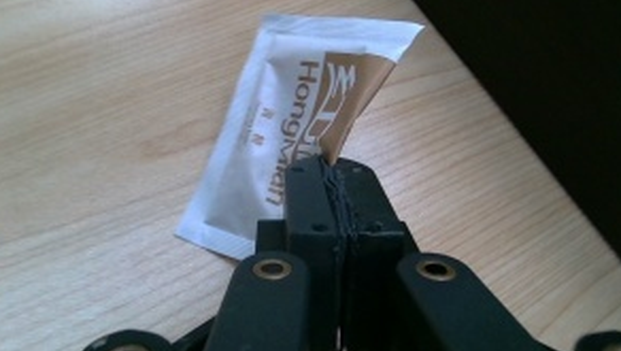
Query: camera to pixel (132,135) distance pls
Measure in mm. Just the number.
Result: 131
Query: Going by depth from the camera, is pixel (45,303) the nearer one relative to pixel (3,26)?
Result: yep
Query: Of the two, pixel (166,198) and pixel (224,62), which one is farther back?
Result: pixel (224,62)
